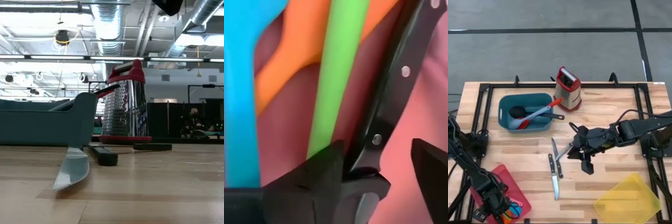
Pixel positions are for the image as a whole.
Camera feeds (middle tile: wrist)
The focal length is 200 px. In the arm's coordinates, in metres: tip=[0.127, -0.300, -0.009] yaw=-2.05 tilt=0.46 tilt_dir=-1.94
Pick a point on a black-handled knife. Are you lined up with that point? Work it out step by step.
Black-handled knife: pixel (399, 74)
Going straight down, the gripper lands at: (373, 145)
Gap right in the picture ≈ 0.016 m
Gap up in the picture ≈ 0.039 m
Picture right, in the arm's axes = (cos(yaw), sin(yaw)) = (cos(-2.05), sin(-2.05)) = (-0.461, -0.887)
Picture up, in the arm's axes = (-sin(yaw), cos(yaw)) = (0.887, -0.461)
Move = gap right × picture right + gap up × picture up = 0.016 × (-0.461, -0.887) + 0.039 × (0.887, -0.461) = (0.027, -0.032) m
Goal = tip + move = (0.127, -0.300) + (0.027, -0.032) = (0.154, -0.332) m
Distance to move = √(0.027² + (-0.032)²) = 0.042 m
Lined up (within 0.02 m)? 0.042 ≥ 0.02, so no
